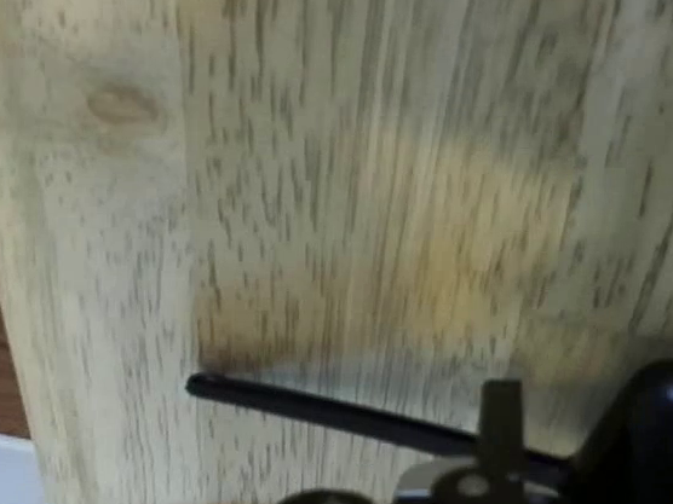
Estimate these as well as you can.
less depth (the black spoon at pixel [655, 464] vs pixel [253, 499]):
The black spoon at pixel [655, 464].
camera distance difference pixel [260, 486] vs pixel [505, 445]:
8.0 centimetres.
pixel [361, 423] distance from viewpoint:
18.5 centimetres.
